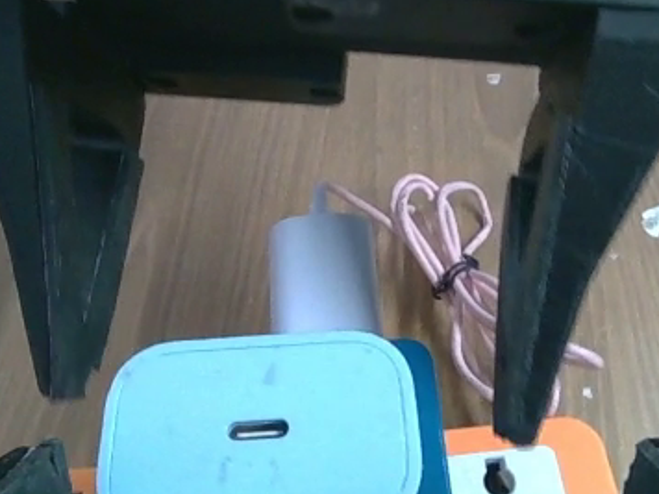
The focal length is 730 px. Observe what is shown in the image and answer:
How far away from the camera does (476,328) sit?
0.250 m

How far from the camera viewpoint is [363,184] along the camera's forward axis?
0.284m

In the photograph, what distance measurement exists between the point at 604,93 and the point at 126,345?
0.184 meters

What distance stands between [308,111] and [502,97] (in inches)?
3.26

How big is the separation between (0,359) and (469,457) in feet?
0.521

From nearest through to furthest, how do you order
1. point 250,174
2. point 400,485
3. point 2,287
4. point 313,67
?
1. point 400,485
2. point 313,67
3. point 2,287
4. point 250,174

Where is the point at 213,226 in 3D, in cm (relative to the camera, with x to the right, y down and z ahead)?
(-4.4, -0.8, 27.5)

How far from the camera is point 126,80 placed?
0.170 meters

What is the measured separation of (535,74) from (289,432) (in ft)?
0.843

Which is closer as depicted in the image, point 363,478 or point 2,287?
point 363,478

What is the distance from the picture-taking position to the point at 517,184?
0.536 ft

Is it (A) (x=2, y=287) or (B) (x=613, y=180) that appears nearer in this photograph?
(B) (x=613, y=180)

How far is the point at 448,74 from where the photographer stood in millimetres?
315

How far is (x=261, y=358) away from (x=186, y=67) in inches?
3.60

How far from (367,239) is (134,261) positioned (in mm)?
118

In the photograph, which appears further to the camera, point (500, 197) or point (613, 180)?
point (500, 197)

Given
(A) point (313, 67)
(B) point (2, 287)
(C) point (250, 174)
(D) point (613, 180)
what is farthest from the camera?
(C) point (250, 174)

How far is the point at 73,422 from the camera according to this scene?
235mm

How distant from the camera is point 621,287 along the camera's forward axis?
25.8cm

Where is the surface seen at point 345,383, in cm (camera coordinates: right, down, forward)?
(0.2, 1.9, 10.0)

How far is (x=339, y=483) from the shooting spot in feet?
0.305

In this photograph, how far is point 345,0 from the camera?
0.124 m

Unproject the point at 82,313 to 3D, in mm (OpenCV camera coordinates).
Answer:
(-50, 13, 148)
